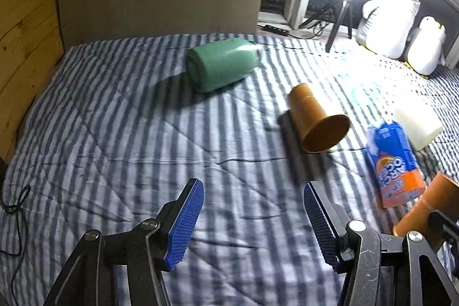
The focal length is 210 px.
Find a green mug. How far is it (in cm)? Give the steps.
Location: (222, 68)
Edge pixels: (214, 41), (231, 85)
Apparent size = sqrt((231 - 214)**2 + (85 - 41)**2) = 47 px
Real size ~ 7.7 cm
Distance from the camera = focal length * real size / apparent size = 210 * 7.7 / 47 = 34.4 cm
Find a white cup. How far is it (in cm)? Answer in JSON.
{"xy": [418, 123], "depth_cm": 30.1}
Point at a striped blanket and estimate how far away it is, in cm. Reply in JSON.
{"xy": [116, 116], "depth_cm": 28.3}
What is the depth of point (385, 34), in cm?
51.9
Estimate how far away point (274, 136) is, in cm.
30.3
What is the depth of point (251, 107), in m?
0.334
